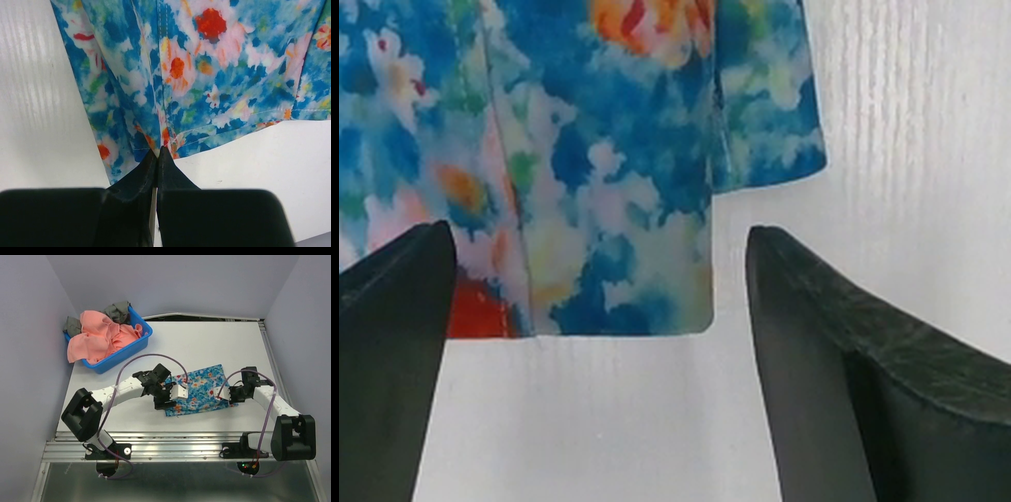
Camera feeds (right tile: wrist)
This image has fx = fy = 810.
(1) How far is it from the fingertips to the skirt at (479, 18) in mm? Digits only.
Solution: 50
